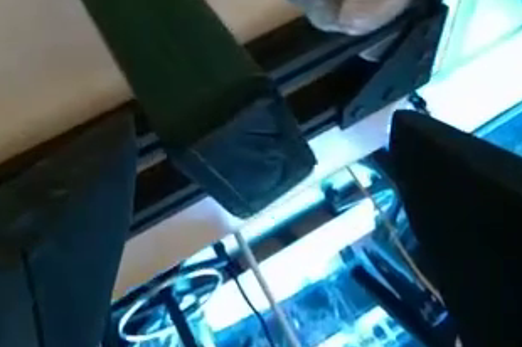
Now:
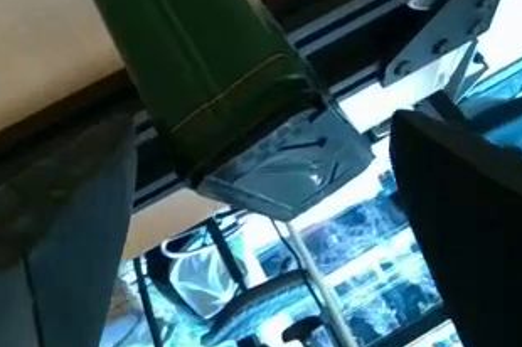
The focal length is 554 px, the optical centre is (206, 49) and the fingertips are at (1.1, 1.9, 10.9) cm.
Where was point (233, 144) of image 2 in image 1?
[211, 123]
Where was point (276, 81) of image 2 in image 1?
[245, 77]
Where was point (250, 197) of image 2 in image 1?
[220, 183]
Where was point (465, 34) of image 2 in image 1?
[410, 83]
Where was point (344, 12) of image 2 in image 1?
[308, 59]
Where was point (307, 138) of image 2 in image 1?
[266, 129]
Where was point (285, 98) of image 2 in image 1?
[251, 88]
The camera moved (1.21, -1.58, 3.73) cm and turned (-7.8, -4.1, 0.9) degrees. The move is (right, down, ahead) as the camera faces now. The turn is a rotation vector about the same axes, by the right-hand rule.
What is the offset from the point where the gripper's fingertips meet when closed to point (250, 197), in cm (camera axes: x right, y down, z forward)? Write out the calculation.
Same point in image 1: (220, 183)
Lens distortion: small
With the camera's turn undone = (220, 183) rotated by (7.8, 4.1, -0.9) degrees = (261, 105)
Parallax in y = 105 - 197 = -92 px
Pixels from centre = 105 - 49 = 56 px
Depth = (focal length * move down - pixels from centre * move ahead) / parallax = (554 * (-1.58) - 56 * 3.73) / (-92) = (-875.32 - 208.88) / (-92) = -1084.2 / (-92) = 11.8 cm
Right of the camera = (x - centre x) * depth / focal length = (250 - 206) * 11.8 / 554 = 0.9 cm
Down from the camera = (y - centre y) * depth / focal length = (197 - 49) * 11.8 / 554 = 3.2 cm
Offset = (right, down, depth) - fingertips = (0.9, 3.2, 11.8) - (1.1, 1.9, 10.9) = (-0.2, 1.3, 0.9) cm
Between the fingers? maybe
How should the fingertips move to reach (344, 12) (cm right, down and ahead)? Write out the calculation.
Same point in image 1: (308, 59)
Lens distortion: small
With the camera's turn undone = (308, 59) rotated by (7.8, 4.1, -0.9) degrees = (350, -19)
Parallax in y = -19 - 12 = -31 px
Pixels from centre = -19 - 49 = -68 px
Depth = (focal length * move down - pixels from centre * move ahead) / parallax = (554 * (-1.58) - (-68) * 3.73) / (-31) = (-875.32 - (-253.64)) / (-31) = -621.68 / (-31) = 20.1 cm
Right of the camera = (x - centre x) * depth / focal length = (344 - 206) * 20.1 / 554 = 5.0 cm
Down from the camera = (y - centre y) * depth / focal length = (12 - 49) * 20.1 / 554 = -1.3 cm
Offset = (right, down, depth) - fingertips = (5.0, -1.3, 20.1) - (1.1, 1.9, 10.9) = (3.9, -3.2, 9.2) cm
Between the fingers? no
